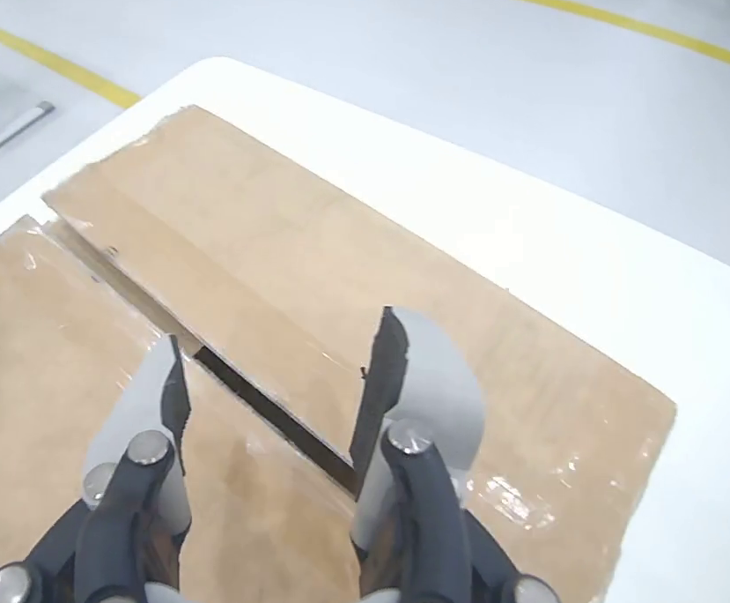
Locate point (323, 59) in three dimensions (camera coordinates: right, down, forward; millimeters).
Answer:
(-182, -990, 1810)

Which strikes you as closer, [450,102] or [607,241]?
[607,241]

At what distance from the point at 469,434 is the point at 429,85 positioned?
180.9cm

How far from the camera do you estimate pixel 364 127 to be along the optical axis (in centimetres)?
58.3

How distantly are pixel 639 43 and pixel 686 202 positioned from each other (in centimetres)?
83.9

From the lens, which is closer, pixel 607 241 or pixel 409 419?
pixel 409 419

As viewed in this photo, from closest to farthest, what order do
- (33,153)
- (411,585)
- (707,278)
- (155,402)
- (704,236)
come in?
(411,585), (155,402), (707,278), (704,236), (33,153)

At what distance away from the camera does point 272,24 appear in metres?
1.986

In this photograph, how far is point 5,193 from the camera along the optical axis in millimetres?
1396

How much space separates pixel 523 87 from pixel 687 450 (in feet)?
5.263

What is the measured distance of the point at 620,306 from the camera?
42.5 centimetres

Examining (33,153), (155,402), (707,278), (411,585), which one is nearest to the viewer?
(411,585)

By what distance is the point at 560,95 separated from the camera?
164.2 centimetres

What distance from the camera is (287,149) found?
565 mm

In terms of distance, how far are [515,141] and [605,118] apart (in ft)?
1.077

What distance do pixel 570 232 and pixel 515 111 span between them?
129.8 centimetres

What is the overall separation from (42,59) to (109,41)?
14.26 inches

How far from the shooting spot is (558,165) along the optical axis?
145.1 cm

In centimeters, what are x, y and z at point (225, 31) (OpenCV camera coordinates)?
(-65.1, -126.0, 196.7)

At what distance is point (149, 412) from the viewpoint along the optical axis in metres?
0.086

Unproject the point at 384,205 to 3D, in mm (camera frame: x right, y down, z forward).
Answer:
(16, -107, 505)

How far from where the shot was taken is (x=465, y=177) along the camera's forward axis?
52.4 centimetres

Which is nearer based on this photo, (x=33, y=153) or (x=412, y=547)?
(x=412, y=547)
